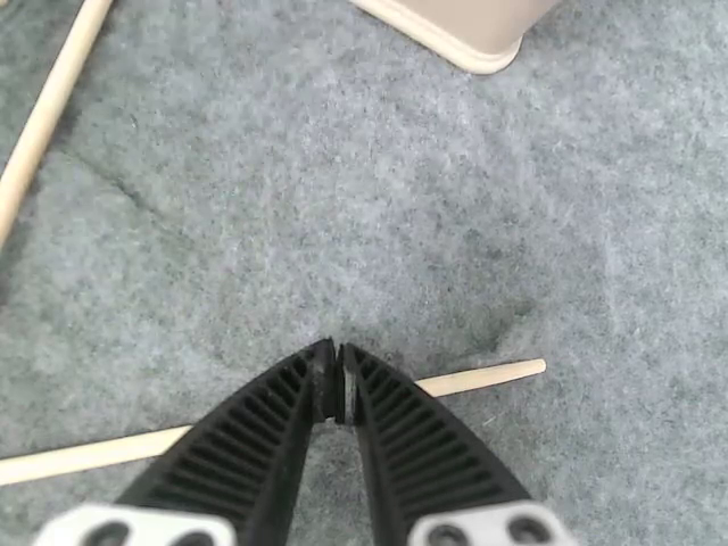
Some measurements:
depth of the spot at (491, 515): 7.4 centimetres
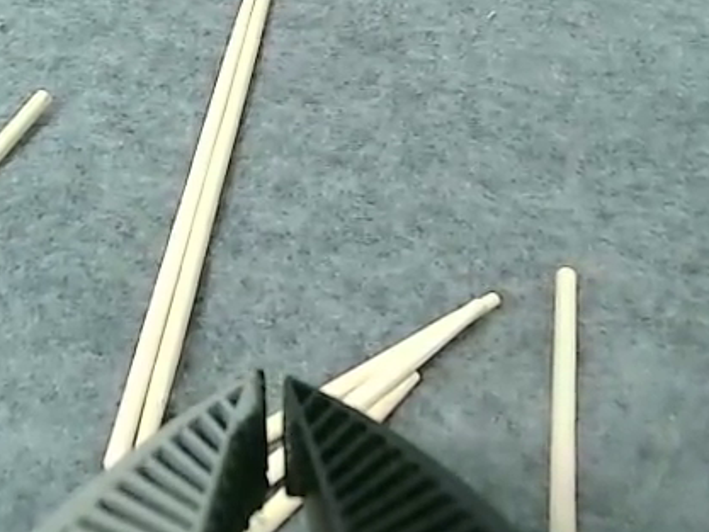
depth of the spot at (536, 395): 20.8 centimetres
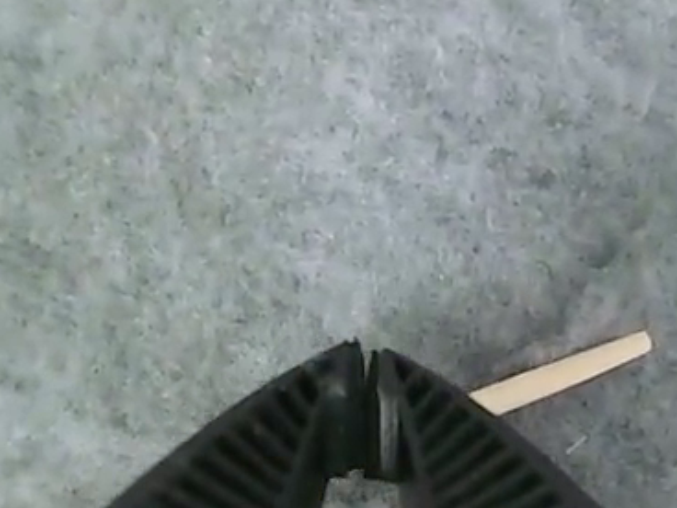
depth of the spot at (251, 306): 15.6 centimetres
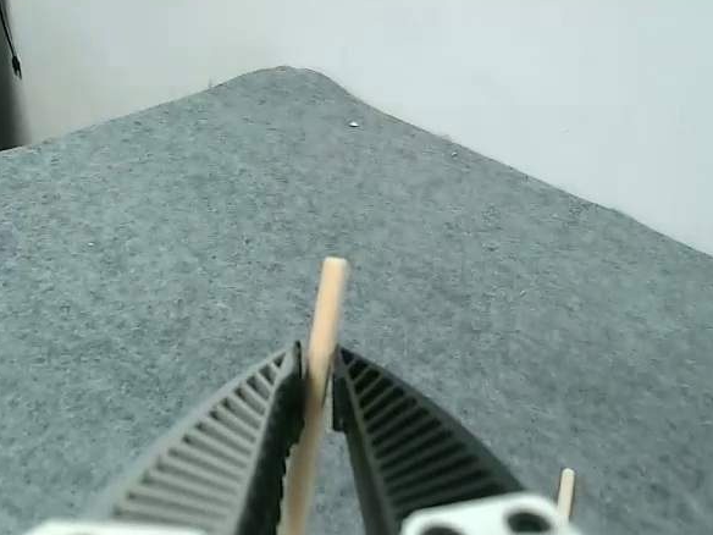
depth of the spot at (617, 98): 43.5 centimetres
